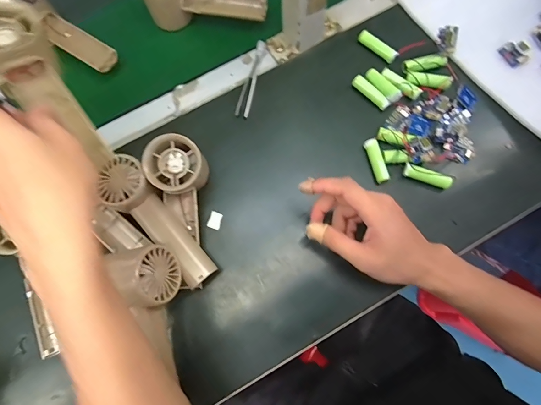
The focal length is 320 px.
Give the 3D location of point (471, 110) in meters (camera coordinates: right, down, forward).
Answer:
(0.240, -0.110, 0.387)

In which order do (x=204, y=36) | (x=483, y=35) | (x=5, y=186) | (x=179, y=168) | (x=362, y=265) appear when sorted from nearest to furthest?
(x=5, y=186), (x=362, y=265), (x=179, y=168), (x=483, y=35), (x=204, y=36)

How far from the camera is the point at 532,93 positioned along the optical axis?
1.246ft

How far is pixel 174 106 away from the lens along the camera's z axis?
0.406m

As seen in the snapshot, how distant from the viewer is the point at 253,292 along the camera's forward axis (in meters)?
0.343

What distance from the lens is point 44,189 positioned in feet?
0.615

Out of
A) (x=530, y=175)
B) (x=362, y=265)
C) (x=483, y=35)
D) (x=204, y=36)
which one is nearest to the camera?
(x=362, y=265)

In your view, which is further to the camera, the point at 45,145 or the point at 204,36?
the point at 204,36

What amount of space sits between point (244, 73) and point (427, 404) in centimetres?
48.9

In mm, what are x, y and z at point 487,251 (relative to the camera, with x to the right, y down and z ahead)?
(376, 85, 562)

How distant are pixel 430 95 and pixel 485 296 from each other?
22.8 centimetres

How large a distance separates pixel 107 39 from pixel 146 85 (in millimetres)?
83

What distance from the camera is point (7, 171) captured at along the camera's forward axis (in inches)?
7.36

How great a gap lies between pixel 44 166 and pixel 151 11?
0.322 meters

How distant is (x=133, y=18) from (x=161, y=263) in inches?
15.89

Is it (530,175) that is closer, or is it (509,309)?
(509,309)

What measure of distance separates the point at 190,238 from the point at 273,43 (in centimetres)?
26.9

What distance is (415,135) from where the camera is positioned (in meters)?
0.368

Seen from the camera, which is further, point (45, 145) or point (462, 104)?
point (462, 104)

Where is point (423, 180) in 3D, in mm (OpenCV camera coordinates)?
(169, -25, 358)

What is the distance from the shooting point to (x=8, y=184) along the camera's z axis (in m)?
0.187

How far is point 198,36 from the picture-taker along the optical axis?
490mm

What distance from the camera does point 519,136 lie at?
37.9 cm
